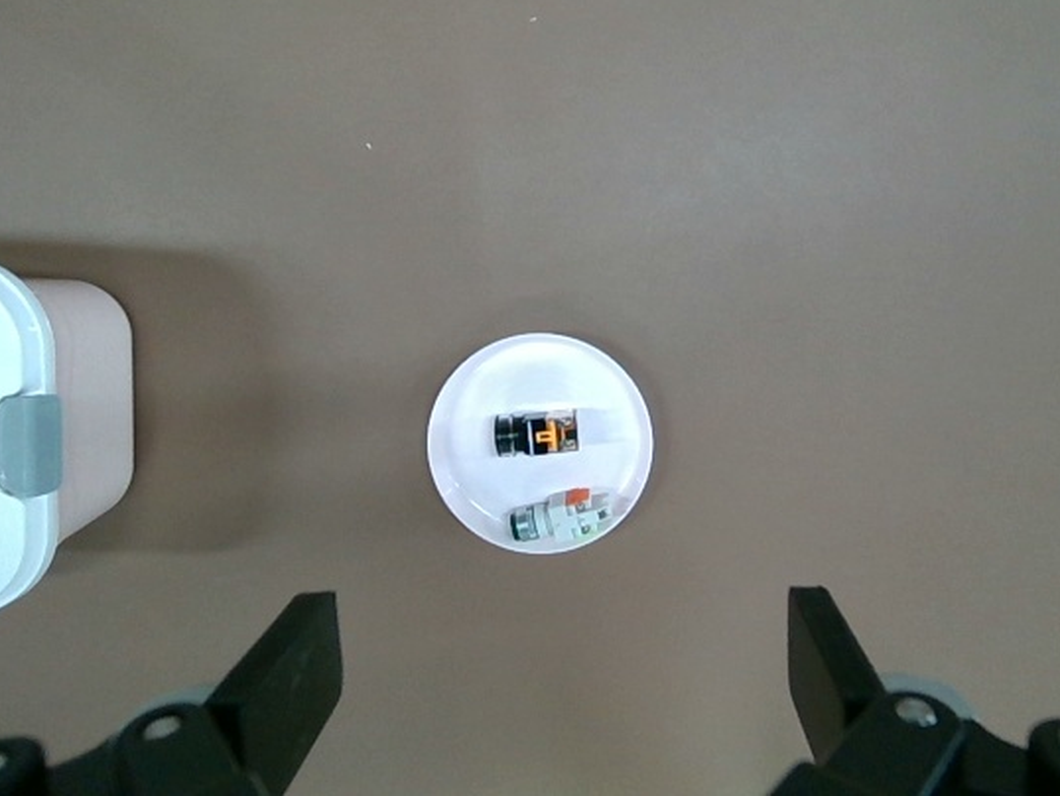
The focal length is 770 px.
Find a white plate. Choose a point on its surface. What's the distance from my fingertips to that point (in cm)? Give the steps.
Where the fingertips would meet: at (563, 604), depth ≈ 16.4 cm
White plate: at (536, 371), depth ≈ 62.7 cm
Forward = object depth − fingertip depth = 62.7 − 16.4 = 46.3 cm
Right of the fingertips ≈ -5.2 cm
Down from the fingertips ≈ -2.3 cm
Total distance = √(forward² + right² + down²) = √(46.3² + (-5.2)² + (-2.3)²) = 46.6 cm
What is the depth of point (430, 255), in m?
0.62
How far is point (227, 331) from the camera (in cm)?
62.8
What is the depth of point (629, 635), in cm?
65.8
